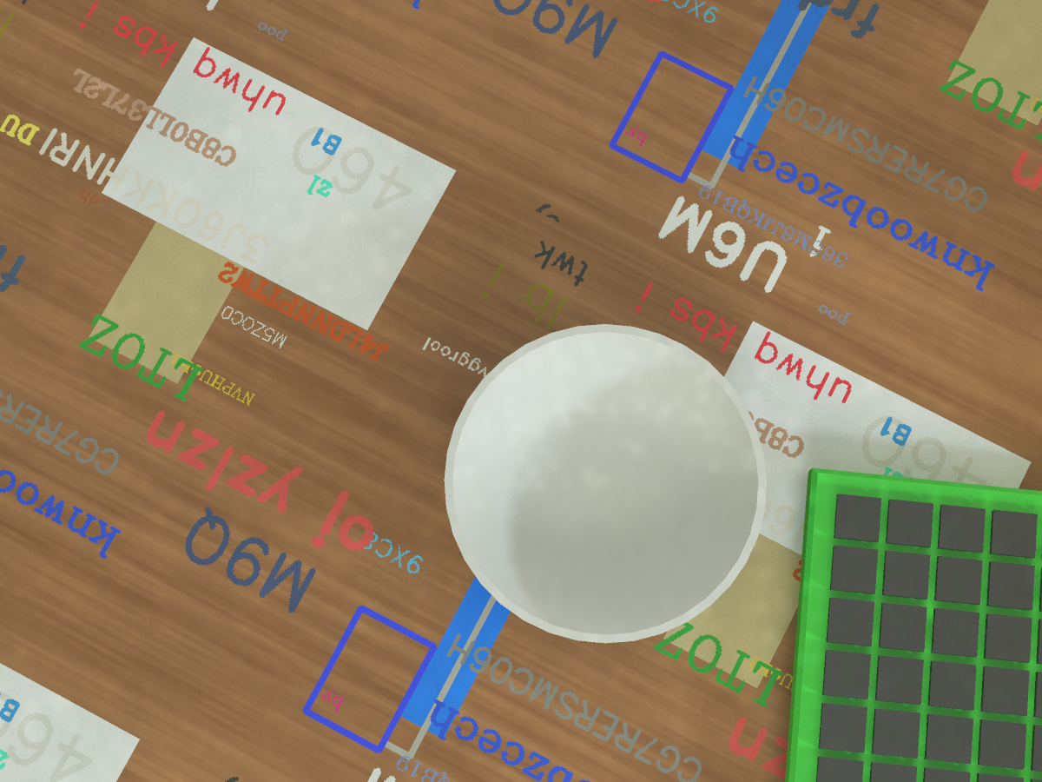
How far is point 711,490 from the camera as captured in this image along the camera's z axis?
0.747 metres

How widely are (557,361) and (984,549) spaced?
0.559ft

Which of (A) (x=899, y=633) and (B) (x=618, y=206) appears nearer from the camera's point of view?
(A) (x=899, y=633)

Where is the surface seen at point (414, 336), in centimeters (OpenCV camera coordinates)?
(-4.0, -2.1, 76.9)

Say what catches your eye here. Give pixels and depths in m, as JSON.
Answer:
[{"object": "bowl", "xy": [605, 483], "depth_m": 0.754}]

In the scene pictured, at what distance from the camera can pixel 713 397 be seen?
0.740 metres

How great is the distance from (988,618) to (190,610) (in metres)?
0.291

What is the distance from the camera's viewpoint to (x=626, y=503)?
0.753 metres

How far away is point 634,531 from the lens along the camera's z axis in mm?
750

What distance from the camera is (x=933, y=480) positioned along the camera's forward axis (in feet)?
2.448

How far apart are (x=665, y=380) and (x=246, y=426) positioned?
158 millimetres

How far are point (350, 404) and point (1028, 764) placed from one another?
280 mm

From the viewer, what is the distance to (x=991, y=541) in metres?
0.738

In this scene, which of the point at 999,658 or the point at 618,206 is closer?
the point at 999,658

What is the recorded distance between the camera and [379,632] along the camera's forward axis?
0.747 meters

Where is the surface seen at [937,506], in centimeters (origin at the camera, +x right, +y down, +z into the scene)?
(15.3, 4.2, 74.3)

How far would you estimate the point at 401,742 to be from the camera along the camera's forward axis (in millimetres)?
739
